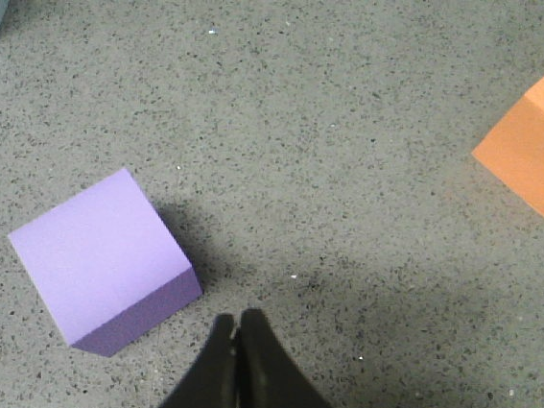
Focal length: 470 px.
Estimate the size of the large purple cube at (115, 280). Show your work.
True size ≈ 7.8 cm
Opposite edges: (68, 199), (145, 331)
Apparent size = √((145 − 68)² + (331 − 199)²) = 153 px
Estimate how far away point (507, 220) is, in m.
0.277
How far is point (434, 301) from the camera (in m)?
0.261
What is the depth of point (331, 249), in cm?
27.1
